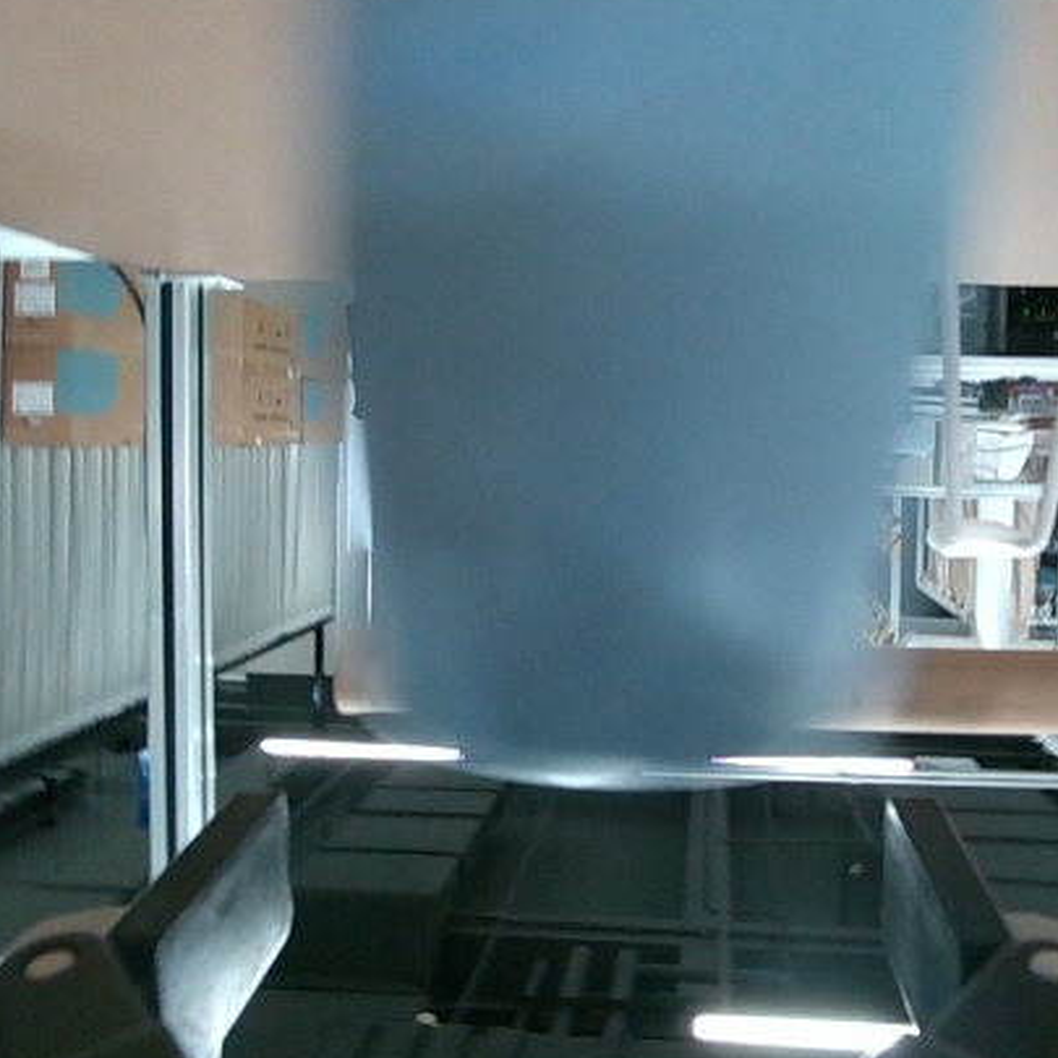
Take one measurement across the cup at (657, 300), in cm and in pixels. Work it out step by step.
Physical size ≈ 7.3 cm
Opposite edges: (353, 300), (928, 300)
Apparent size = 928 - 353 = 575 px
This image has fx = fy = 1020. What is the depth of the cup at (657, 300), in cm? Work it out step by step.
Depth = focal length * physical size / apparent size = 1020 * 7.3 / 575 = 12.9 cm
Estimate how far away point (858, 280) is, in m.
0.129
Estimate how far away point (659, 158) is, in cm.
12.4
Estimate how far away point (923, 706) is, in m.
0.159
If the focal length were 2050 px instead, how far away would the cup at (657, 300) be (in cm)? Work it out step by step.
Depth = focal length * physical size / apparent size = 2050 * 7.3 / 575 = 26.0 cm
